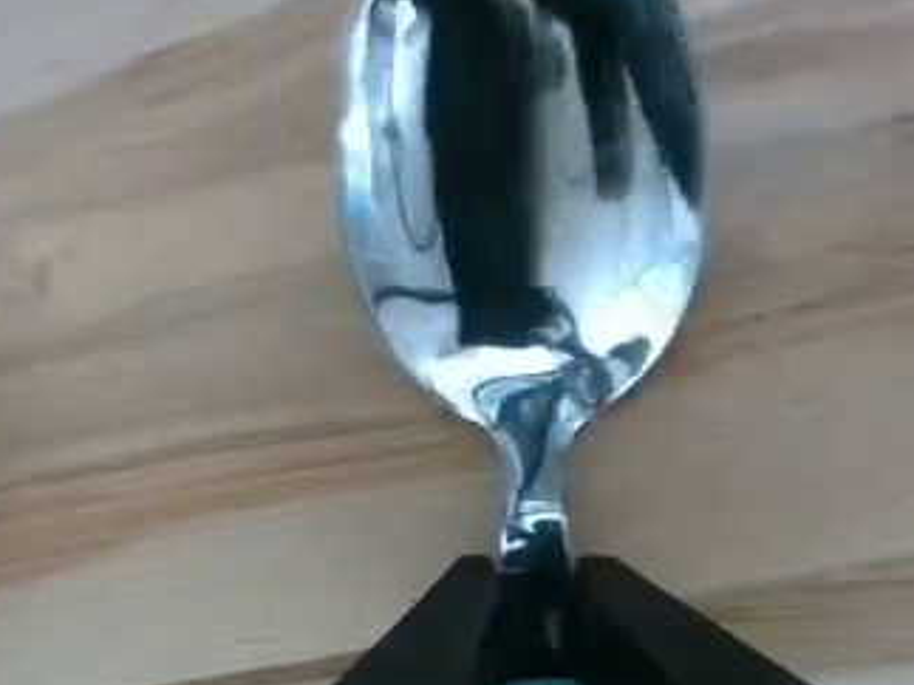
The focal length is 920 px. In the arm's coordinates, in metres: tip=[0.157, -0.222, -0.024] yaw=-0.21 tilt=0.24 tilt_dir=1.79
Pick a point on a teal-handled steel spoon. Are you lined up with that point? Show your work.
Teal-handled steel spoon: pixel (524, 239)
Where the gripper would land: (553, 602)
Gap right in the image: about -0.004 m
Gap up in the image: about 0.041 m
Image right, in the arm's axes = (cos(yaw), sin(yaw)) = (cos(-0.21), sin(-0.21)) = (0.978, -0.208)
Image up, in the arm's axes = (-sin(yaw), cos(yaw)) = (0.208, 0.978)
Move = gap right * image right + gap up * image up = -0.004 * (0.978, -0.208) + 0.041 * (0.208, 0.978) = (0.005, 0.041) m
Goal = tip + move = (0.157, -0.222) + (0.005, 0.041) = (0.162, -0.181) m
Distance to move = sqrt(0.005^2 + 0.041^2) = 0.041 m
Lined up (within 0.02 m)? 0.041 >= 0.02, so no
